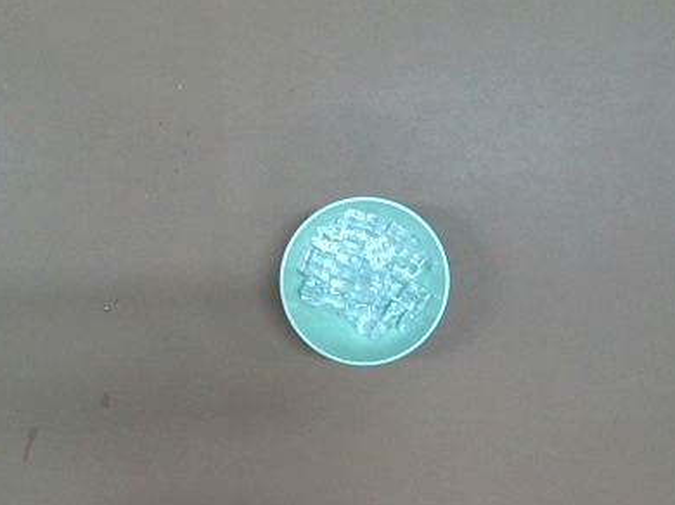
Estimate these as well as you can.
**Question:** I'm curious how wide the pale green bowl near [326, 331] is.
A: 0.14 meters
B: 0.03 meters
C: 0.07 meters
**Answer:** A

